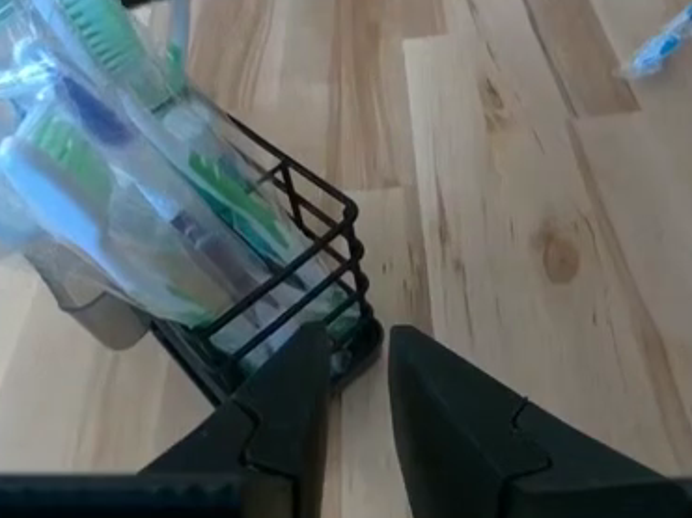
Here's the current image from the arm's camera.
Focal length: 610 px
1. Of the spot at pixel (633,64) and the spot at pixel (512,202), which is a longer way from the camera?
The spot at pixel (633,64).
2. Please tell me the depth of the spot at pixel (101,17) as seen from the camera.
5.7in.
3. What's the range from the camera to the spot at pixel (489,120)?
15.1in.
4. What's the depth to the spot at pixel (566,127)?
14.6in.
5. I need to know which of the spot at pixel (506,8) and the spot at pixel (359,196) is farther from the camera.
The spot at pixel (506,8).
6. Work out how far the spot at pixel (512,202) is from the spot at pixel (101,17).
9.8in.
